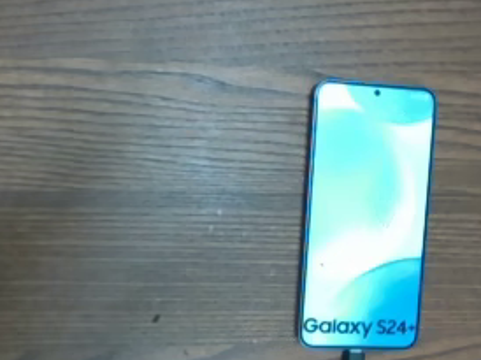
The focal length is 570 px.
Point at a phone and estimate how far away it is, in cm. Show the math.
Pixel: (371, 118)
Edges: (356, 348), (376, 85)
Apparent size = sqrt((376 - 356)^2 + (348 - 85)^2) = 264 px
Actual size: about 15.6 cm
Depth = focal length * actual size / apparent size = 570 * 15.6 / 264 = 33.7 cm
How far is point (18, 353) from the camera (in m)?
0.325
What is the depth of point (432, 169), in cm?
35.0
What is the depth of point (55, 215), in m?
0.322
